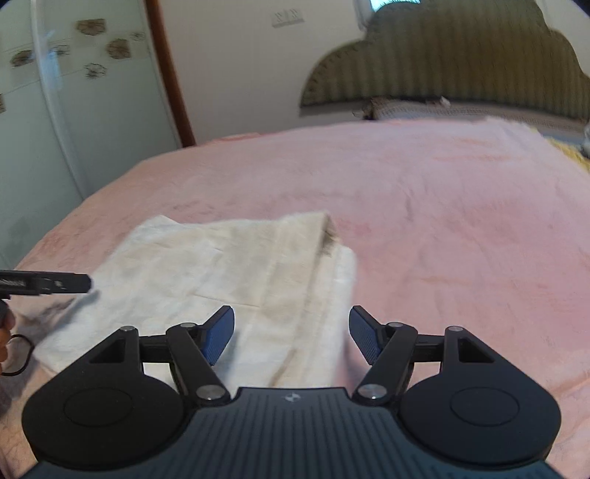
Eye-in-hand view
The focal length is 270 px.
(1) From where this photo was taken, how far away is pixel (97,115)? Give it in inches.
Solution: 36.4 in
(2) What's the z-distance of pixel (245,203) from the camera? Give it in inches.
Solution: 16.2 in
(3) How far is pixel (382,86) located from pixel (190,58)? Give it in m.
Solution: 1.122 m
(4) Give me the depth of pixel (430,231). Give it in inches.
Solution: 10.8 in
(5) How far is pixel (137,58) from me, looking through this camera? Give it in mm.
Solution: 1087 mm
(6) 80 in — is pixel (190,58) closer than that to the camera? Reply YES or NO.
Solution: YES
